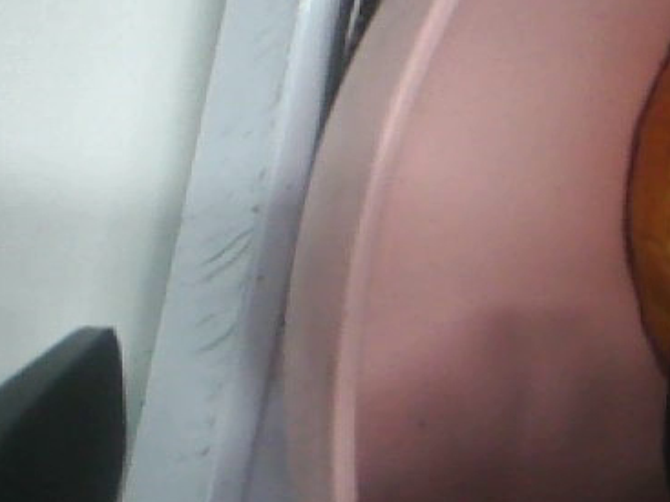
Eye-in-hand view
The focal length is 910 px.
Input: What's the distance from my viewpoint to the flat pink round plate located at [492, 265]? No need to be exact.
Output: 0.17 m
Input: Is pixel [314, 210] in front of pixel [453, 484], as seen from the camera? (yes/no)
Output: yes
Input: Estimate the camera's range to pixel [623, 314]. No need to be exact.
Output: 0.19 m
